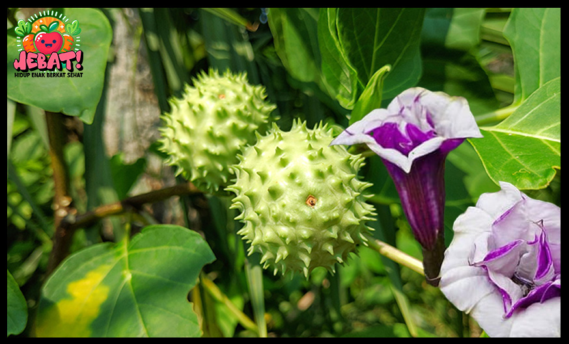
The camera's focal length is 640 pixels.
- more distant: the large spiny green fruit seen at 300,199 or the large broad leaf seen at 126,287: The large broad leaf.
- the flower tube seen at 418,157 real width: 6 cm.
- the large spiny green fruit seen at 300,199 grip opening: 4 cm.
